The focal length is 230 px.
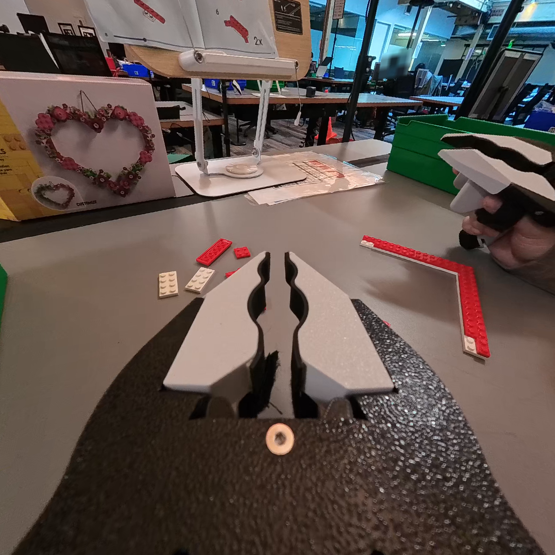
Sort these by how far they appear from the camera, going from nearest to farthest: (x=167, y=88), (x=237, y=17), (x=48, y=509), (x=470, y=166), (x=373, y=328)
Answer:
(x=48, y=509), (x=373, y=328), (x=470, y=166), (x=237, y=17), (x=167, y=88)

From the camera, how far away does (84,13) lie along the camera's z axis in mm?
4582

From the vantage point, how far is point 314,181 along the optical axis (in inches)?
18.07

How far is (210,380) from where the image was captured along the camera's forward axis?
0.065 m

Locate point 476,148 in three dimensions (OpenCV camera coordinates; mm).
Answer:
(196, -127, 229)

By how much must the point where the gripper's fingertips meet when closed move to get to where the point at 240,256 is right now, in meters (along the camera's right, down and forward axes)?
(-0.043, -0.009, 0.114)

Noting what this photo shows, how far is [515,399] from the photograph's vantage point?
6.68 inches

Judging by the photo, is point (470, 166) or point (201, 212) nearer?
point (470, 166)

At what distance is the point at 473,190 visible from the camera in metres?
0.235

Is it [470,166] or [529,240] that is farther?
[529,240]

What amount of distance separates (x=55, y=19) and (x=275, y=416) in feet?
23.994

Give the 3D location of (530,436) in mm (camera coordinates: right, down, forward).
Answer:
(166, 104, 152)

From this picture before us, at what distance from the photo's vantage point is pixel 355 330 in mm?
81

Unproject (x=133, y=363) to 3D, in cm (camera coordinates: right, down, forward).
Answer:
(-4.3, 2.6, 6.9)

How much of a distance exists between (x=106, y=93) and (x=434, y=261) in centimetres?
42.4

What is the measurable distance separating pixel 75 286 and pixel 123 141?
0.642ft

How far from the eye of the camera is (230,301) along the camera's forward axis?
0.094m

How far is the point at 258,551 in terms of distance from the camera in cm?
3.7

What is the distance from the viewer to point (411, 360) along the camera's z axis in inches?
2.81

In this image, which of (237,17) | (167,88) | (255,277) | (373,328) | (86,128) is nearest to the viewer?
(373,328)

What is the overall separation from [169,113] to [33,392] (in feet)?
5.310

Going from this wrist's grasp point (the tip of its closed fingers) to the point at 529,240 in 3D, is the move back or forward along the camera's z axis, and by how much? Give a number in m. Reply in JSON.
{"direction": "forward", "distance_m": 0.085}

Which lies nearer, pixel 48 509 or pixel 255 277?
pixel 48 509

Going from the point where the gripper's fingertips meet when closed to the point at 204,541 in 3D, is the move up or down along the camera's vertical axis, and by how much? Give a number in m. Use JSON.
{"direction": "down", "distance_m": 0.058}

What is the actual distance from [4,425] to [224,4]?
1.568 ft

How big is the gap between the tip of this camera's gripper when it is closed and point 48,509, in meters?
0.131

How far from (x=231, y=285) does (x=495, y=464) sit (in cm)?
19.0
